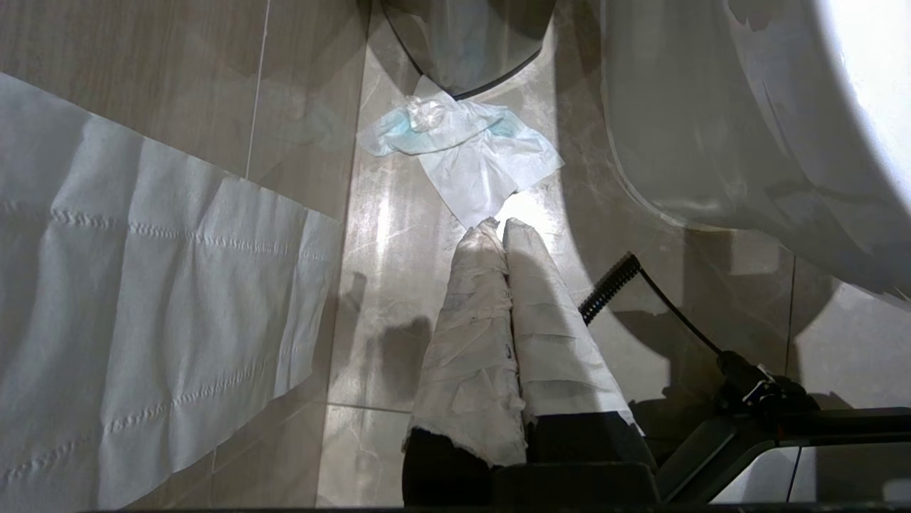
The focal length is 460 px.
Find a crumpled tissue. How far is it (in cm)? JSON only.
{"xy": [462, 152], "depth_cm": 64.1}
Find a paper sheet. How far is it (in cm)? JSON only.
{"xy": [141, 285], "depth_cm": 13.0}
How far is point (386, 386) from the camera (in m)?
0.617
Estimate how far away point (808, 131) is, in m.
0.247
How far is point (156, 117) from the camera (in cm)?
26.1
